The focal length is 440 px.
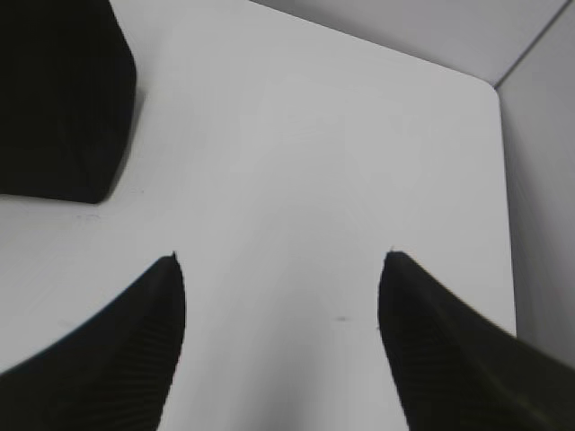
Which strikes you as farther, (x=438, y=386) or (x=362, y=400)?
(x=362, y=400)

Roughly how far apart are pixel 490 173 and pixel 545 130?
0.083 meters

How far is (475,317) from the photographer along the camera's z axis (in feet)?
0.286

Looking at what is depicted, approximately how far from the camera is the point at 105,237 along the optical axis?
40.4 centimetres

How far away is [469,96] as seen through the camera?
23.08 inches

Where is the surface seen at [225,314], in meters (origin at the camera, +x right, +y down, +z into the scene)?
(-0.056, 0.102, 0.390)

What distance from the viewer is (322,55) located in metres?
0.572

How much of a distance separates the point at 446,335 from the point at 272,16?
577 millimetres

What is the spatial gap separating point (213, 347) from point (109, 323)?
309mm

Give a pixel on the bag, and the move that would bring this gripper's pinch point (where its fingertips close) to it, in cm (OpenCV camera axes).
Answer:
(63,99), offset (-16.3, -9.8, 20.1)

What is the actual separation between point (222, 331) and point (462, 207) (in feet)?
0.965

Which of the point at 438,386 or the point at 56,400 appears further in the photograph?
the point at 438,386

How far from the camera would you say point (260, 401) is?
14.24 inches

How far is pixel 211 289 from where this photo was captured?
398mm

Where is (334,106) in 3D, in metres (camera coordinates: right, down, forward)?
(0.054, -0.112, 0.533)

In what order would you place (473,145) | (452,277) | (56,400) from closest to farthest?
1. (56,400)
2. (452,277)
3. (473,145)

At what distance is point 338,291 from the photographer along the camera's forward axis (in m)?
0.419

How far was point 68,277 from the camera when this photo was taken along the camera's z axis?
38.1 cm
